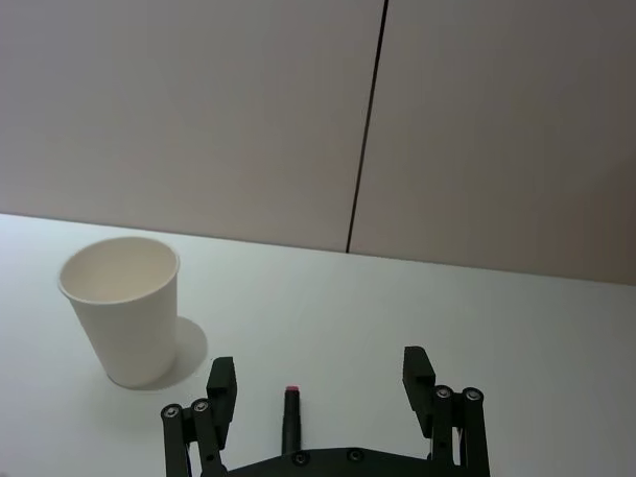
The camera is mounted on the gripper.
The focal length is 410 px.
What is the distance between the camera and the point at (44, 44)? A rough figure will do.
Close to 0.44 meters.
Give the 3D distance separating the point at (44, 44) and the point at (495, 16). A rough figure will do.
Just about 0.47 meters.
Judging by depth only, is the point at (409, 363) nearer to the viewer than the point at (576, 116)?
yep
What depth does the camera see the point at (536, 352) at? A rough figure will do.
The depth is 0.46 meters.
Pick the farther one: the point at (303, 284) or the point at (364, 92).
My answer is the point at (303, 284).
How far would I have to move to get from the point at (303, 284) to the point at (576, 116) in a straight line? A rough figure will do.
Around 0.35 meters, point to point.
